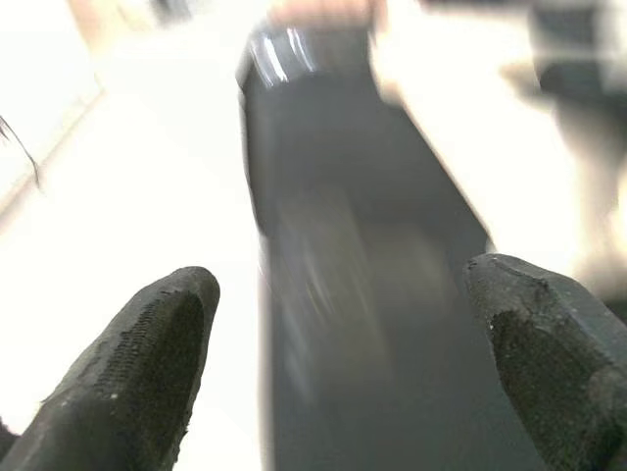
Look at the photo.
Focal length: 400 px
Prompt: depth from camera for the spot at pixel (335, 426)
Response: 22.4cm, roughly.

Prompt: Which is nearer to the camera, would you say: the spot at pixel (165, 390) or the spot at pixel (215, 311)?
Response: the spot at pixel (165, 390)

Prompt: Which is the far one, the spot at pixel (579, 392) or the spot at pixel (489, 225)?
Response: The spot at pixel (489, 225) is further away.

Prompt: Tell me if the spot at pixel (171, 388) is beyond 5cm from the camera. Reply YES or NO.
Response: YES

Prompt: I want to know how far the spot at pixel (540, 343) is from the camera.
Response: I'd say 6.8cm.

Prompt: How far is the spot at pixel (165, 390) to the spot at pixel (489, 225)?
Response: About 27.8cm, straight-line.

